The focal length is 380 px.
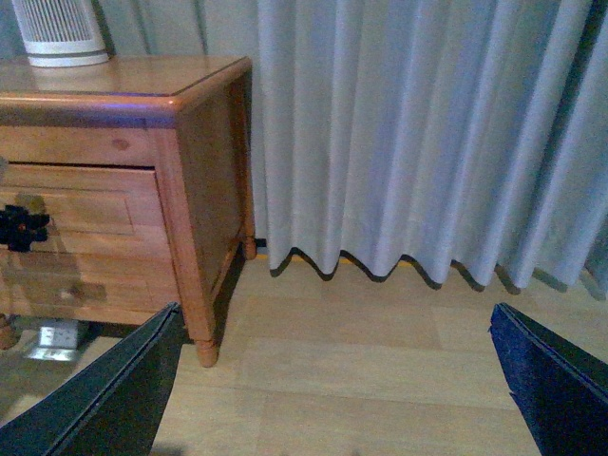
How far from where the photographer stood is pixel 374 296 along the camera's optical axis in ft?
3.026

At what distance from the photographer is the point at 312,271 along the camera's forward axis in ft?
3.301

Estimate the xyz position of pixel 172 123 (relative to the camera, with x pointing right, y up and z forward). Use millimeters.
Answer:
(-156, 129, 445)

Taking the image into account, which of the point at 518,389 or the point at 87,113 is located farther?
the point at 87,113

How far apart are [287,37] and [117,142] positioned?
15.34 inches

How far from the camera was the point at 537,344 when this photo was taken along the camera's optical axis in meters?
0.083

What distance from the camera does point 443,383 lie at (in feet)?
2.324

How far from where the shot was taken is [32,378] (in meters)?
0.715

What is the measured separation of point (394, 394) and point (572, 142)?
23.06 inches

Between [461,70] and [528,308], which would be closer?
[461,70]

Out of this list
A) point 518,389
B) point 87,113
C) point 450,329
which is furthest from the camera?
point 450,329

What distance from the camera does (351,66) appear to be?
2.274 ft

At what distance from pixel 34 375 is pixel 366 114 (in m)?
0.832

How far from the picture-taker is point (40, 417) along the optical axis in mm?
63

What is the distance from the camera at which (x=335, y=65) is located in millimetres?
699

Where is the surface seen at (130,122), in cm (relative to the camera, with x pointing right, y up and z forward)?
(-20.8, 13.3, 45.1)

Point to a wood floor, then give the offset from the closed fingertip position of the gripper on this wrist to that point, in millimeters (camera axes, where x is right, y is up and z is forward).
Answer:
[380,381], offset (136, -259, 611)

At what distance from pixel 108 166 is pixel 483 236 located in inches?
29.40
